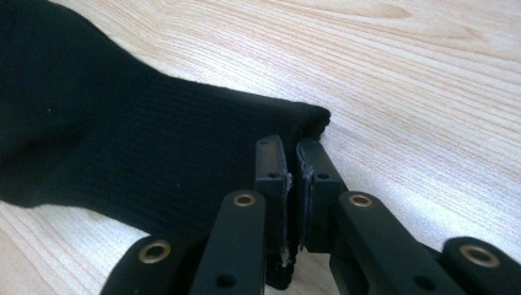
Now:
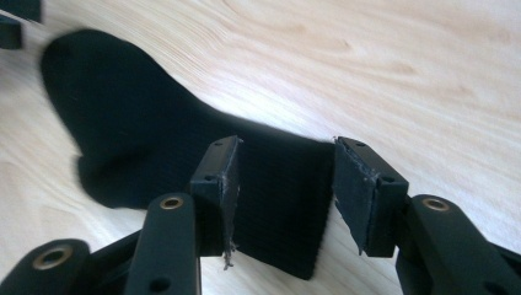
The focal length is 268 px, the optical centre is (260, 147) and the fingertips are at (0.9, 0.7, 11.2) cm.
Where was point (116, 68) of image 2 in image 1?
[41, 33]
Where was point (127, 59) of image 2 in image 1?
[56, 23]
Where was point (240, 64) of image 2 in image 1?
[194, 20]
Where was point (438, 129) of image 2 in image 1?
[438, 84]
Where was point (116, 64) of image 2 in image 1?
[41, 28]
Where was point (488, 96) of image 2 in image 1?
[503, 37]
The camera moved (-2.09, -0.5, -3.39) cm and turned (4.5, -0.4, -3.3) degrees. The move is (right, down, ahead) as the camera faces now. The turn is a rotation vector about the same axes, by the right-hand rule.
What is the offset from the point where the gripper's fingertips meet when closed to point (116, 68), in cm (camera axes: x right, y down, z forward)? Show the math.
Match in image 1: (41, 33)
Lens distortion: small
With the camera's turn undone = (41, 33) rotated by (-4.5, 0.4, 3.3) degrees = (57, 46)
Disparity in x = 57 − 116 = -59 px
Pixels from centre = 57 − 260 = -203 px
Depth = (focal length × move right − pixels from centre × move ahead) ÷ disparity = (268 × (-2.09) − (-203) × (-3.39)) ÷ (-59) = (-560.12 − 688.17) ÷ (-59) = -1248.29 ÷ (-59) = 21.2 cm
Right of the camera = (x − centre x) × depth ÷ focal length = (116 − 260) × 21.2 ÷ 268 = -11.4 cm
Down from the camera = (y − centre y) × depth ÷ focal length = (68 − 147) × 21.2 ÷ 268 = -6.2 cm
Offset = (right, down, depth) − fingertips = (-11.4, -6.2, 21.2) − (0.9, 0.7, 11.2) = (-12.3, -6.9, 10.0) cm
Is that point where the fingertips would close? no
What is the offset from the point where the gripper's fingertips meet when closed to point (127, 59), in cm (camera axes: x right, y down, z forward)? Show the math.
Match in image 1: (56, 23)
Lens distortion: small
With the camera's turn undone = (56, 23) rotated by (-4.5, 0.4, 3.3) degrees = (72, 37)
Disparity in x = 72 − 127 = -55 px
Pixels from centre = 72 − 260 = -188 px
Depth = (focal length × move right − pixels from centre × move ahead) ÷ disparity = (268 × (-2.09) − (-188) × (-3.39)) ÷ (-55) = (-560.12 − 637.32) ÷ (-55) = -1197.44 ÷ (-55) = 21.8 cm
Right of the camera = (x − centre x) × depth ÷ focal length = (127 − 260) × 21.8 ÷ 268 = -10.8 cm
Down from the camera = (y − centre y) × depth ÷ focal length = (59 − 147) × 21.8 ÷ 268 = -7.2 cm
Offset = (right, down, depth) − fingertips = (-10.8, -7.2, 21.8) − (0.9, 0.7, 11.2) = (-11.7, -7.9, 10.6) cm
Is that point where the fingertips would close? no
